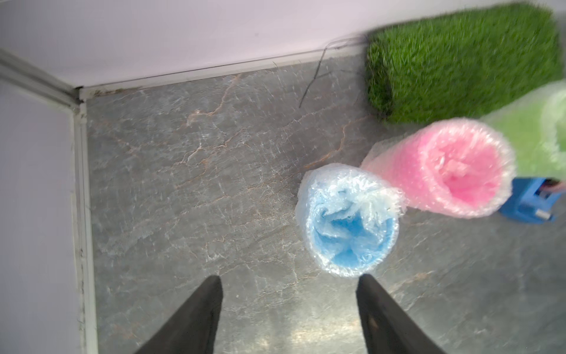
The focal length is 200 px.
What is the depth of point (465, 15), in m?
0.354
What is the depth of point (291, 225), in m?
0.363
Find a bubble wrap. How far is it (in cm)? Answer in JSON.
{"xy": [451, 166], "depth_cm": 22.7}
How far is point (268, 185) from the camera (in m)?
0.372
